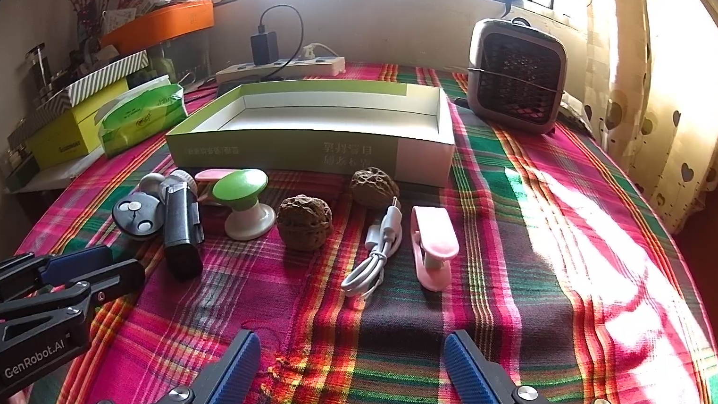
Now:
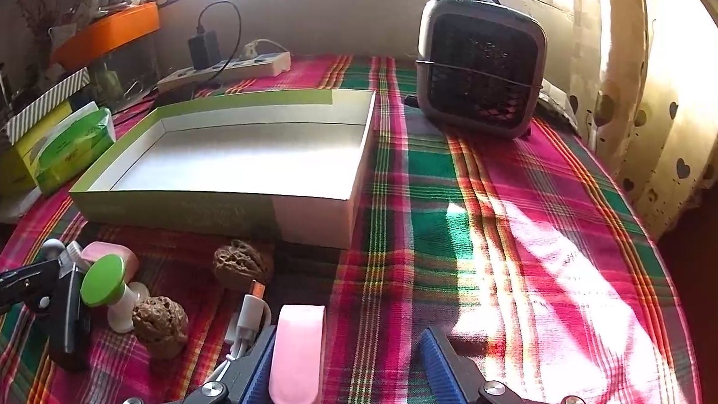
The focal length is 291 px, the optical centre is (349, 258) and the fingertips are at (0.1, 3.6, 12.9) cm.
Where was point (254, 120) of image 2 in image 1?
[335, 103]
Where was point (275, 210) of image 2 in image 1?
[398, 150]
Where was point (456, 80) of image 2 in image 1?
[499, 85]
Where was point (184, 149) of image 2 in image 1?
[273, 119]
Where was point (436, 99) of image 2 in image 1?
[483, 99]
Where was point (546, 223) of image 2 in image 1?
[573, 188]
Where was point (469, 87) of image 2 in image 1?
[509, 90]
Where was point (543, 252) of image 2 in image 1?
[574, 204]
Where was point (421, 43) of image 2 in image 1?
[472, 55]
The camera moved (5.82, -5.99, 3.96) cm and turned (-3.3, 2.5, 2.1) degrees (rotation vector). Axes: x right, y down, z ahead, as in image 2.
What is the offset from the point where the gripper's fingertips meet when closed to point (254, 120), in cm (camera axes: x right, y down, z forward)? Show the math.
Same point in image 1: (335, 103)
Lens distortion: too large to triangulate
Depth by eye ≈ 24.9 cm
Right of the camera ≈ -9.2 cm
Down from the camera ≈ -13.4 cm
Offset = (right, down, depth) - fingertips = (-9.2, -13.4, 24.9) - (0.1, 3.6, 12.9) = (-9.3, -17.0, 12.0) cm
Between the fingers? no
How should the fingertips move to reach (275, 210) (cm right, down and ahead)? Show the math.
Same point in image 1: (398, 150)
Lens distortion: small
Without the rotation = (398, 150) rotated by (3.3, -2.5, -2.1) degrees = (382, 130)
Shift in x = 382 - 275 = 107 px
Pixels from centre = 382 - 349 = 33 px
Depth = (focal length × move right - pixels from centre × move ahead) / shift = (291 × 5.82 - 33 × 3.96) / 107 = (1693.62 - 130.68) / 107 = 1562.94 / 107 = 14.6 cm
Right of the camera = (x - centre x) × depth / focal length = (275 - 349) × 14.6 / 291 = -3.7 cm
Down from the camera = (y - centre y) × depth / focal length = (210 - 258) × 14.6 / 291 = -2.4 cm
Offset = (right, down, depth) - fingertips = (-3.7, -2.4, 14.6) - (0.1, 3.6, 12.9) = (-3.8, -6.0, 1.7) cm
Between the fingers? no
